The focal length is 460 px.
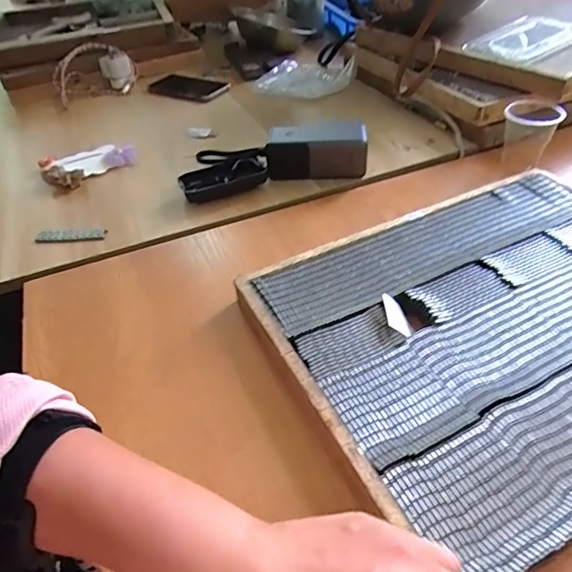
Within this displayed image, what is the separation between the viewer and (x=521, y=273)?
43.2 cm

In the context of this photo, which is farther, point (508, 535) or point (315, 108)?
point (315, 108)

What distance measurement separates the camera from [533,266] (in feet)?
1.438

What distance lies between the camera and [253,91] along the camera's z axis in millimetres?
884

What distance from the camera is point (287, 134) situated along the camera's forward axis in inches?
23.77

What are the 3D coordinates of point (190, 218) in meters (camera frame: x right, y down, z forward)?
(-0.119, -0.083, 0.570)

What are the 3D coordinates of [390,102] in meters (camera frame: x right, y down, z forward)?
(0.174, -0.304, 0.766)

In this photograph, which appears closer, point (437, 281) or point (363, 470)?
point (363, 470)

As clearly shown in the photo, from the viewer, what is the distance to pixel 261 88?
2.883 feet

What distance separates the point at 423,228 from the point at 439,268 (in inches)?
2.60

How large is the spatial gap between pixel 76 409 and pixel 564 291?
40.5cm

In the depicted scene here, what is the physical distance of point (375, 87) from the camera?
2.666ft

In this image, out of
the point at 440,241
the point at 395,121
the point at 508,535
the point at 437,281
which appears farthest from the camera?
the point at 395,121

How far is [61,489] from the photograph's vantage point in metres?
0.219

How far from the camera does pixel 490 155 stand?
645 mm

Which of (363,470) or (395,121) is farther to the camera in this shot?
(395,121)

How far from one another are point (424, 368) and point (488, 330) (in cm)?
7.1

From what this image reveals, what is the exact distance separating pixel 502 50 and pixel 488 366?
1.885 feet

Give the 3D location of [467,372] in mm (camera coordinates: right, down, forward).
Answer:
(140, 67, 355)

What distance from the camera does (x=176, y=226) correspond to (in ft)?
1.836

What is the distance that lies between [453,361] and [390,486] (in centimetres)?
11.6

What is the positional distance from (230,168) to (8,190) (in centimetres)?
58.5

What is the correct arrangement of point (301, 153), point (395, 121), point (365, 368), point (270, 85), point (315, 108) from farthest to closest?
point (270, 85) → point (315, 108) → point (395, 121) → point (301, 153) → point (365, 368)
